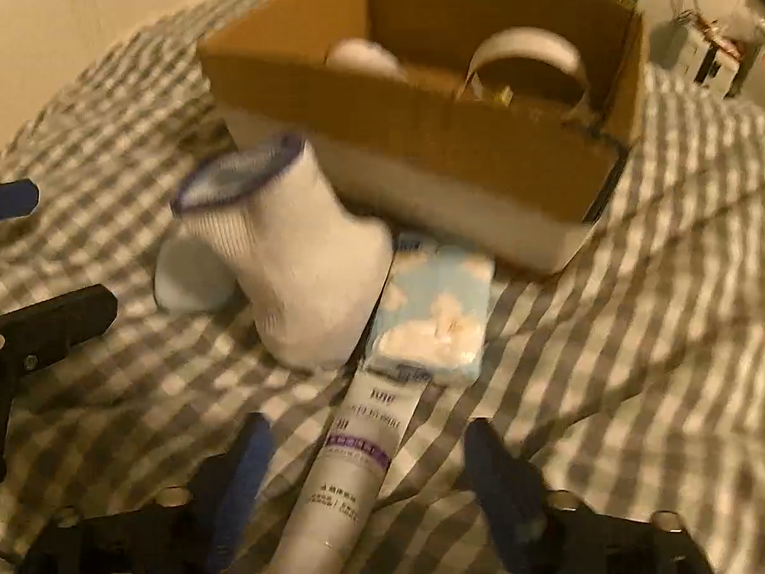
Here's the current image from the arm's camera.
(1) Someone says the pale blue tissue pack is farther from the camera than the white bottle at (338, 494). Are they right?
(A) no
(B) yes
Solution: B
(2) Making a collage where they overlap and the real depth order is kept, which of the pale blue tissue pack or the white bottle at (338, 494) goes behind?
(A) the white bottle
(B) the pale blue tissue pack
Solution: B
